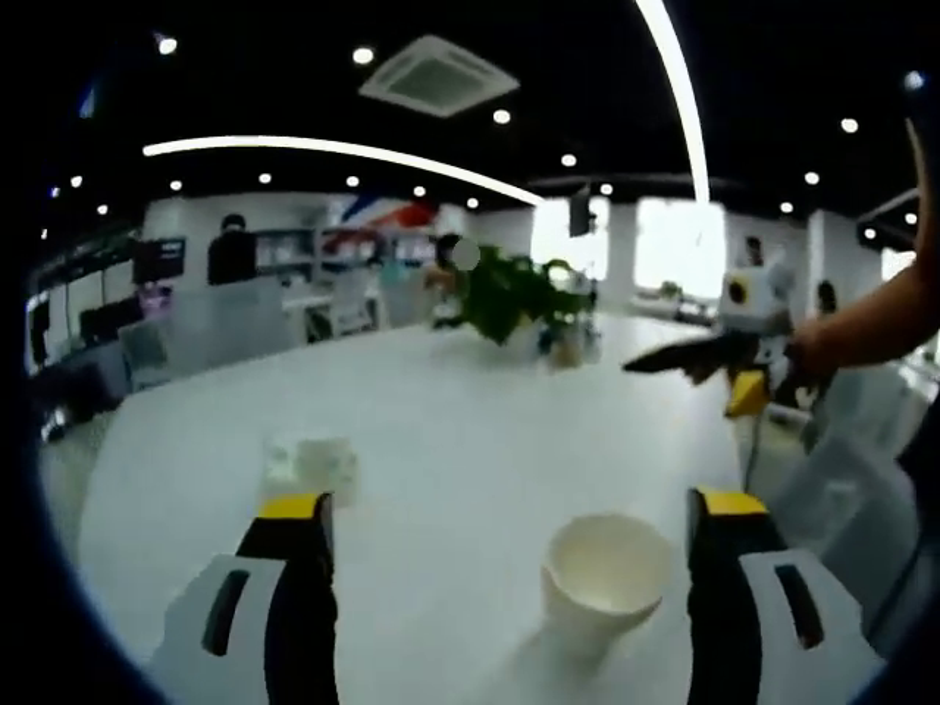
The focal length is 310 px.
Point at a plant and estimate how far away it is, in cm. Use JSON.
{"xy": [507, 293], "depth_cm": 71.8}
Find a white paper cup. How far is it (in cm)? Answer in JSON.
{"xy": [608, 561], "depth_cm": 13.2}
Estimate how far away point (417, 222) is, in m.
5.811
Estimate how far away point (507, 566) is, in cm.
23.4
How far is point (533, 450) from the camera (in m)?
0.427
